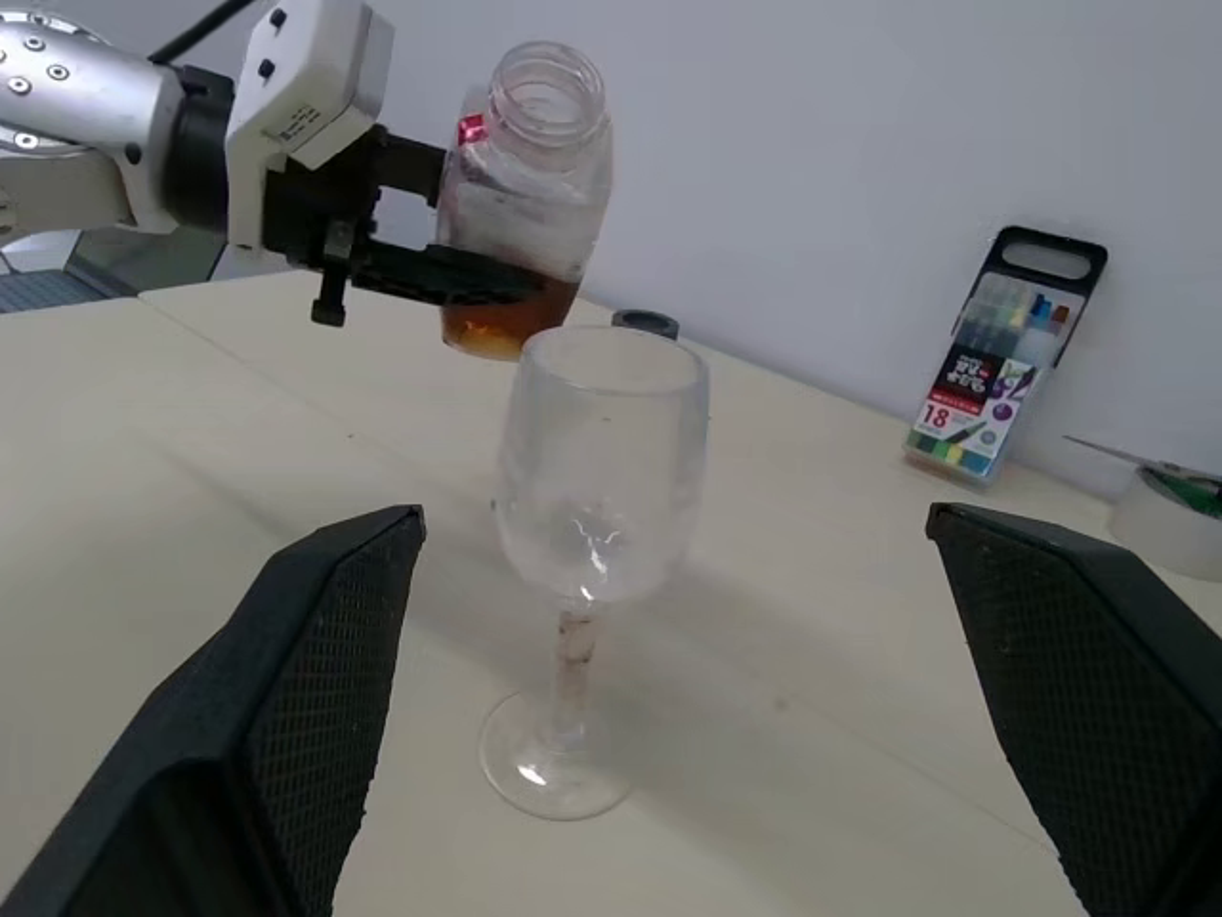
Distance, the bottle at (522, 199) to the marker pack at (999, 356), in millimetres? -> 438 millimetres
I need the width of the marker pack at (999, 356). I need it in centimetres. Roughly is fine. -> 7 centimetres
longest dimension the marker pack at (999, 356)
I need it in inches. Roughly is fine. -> 8 inches
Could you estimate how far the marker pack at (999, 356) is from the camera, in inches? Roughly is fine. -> 22 inches
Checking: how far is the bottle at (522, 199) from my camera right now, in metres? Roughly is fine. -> 0.26 metres
